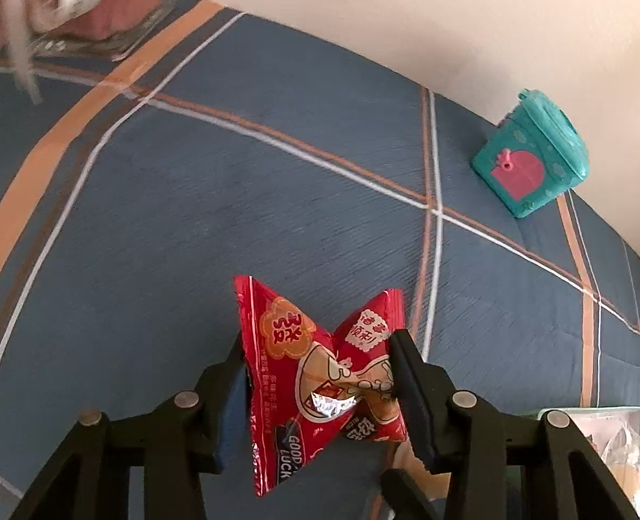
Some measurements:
* **camera range to point (558,342):** 20.8 cm
* **point (354,431)–point (558,342) distance:** 20.5 cm
* **extra depth of point (503,122) over point (258,383):** 12.6 cm
